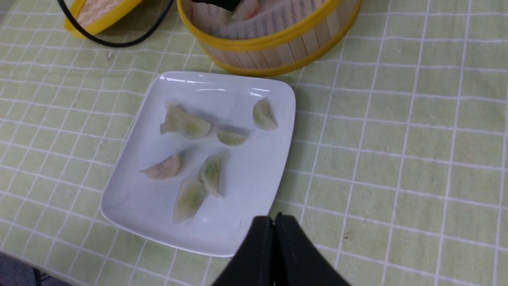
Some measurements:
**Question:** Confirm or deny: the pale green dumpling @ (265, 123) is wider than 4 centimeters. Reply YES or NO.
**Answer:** NO

